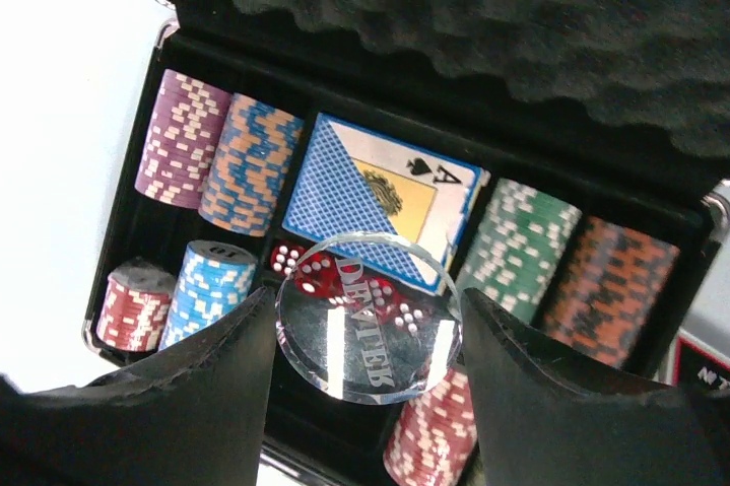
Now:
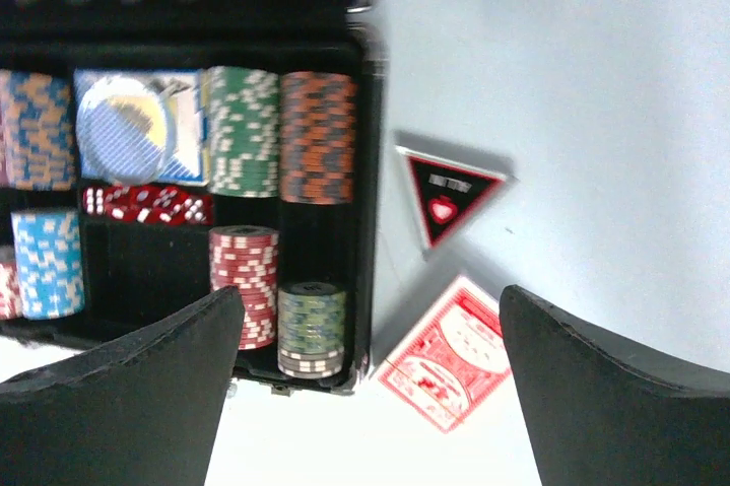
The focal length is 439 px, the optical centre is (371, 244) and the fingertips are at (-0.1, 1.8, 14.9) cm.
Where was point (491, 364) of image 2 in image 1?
out of view
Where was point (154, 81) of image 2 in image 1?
[416, 160]
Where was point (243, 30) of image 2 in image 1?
[570, 154]
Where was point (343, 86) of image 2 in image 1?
[673, 261]
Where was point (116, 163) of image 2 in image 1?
[329, 231]
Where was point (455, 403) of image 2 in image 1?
out of view
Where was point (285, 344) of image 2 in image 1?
out of view
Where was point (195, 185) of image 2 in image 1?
[421, 291]
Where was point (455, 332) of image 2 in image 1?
out of view
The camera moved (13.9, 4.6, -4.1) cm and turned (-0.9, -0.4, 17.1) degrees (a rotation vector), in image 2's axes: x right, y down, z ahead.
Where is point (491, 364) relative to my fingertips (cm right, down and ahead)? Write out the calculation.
In image 1: out of view, so can't triangulate
Estimated depth ≈ 25.0 cm
Right of the camera = (x - centre x) × depth / focal length = (491 - 371) × 25.0 / 439 = 6.8 cm
Down from the camera = (y - centre y) × depth / focal length = (364 - 244) × 25.0 / 439 = 6.8 cm
From the fingertips = (right, down, depth) - fingertips = (6.8, 6.8, 25.0) - (-0.1, 1.8, 14.9) = (6.9, 5.0, 10.1) cm
If I closed now, would that point be between the fingertips? no
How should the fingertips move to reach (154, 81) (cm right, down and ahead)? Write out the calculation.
In image 1: (416, 160)
Lens distortion: small
Corrected for the turn = (416, 160) rotated by (0.9, 0.4, -17.1) degrees = (391, 143)
Disparity in x = 391 - 154 = 237 px
Pixels from centre = 391 - 371 = 20 px
Depth = (focal length × move right - pixels from centre × move ahead) / disparity = (439 × 13.9 - 20 × (-4.1)) / 237 = (6102.1 - (-82)) / 237 = 6184.1 / 237 = 26.1 cm
Right of the camera = (x - centre x) × depth / focal length = (154 - 371) × 26.1 / 439 = -12.9 cm
Down from the camera = (y - centre y) × depth / focal length = (81 - 244) × 26.1 / 439 = -9.7 cm
From the fingertips = (right, down, depth) - fingertips = (-12.9, -9.7, 26.1) - (-0.1, 1.8, 14.9) = (-12.8, -11.5, 11.2) cm
If I closed now, would that point be between the fingertips? no
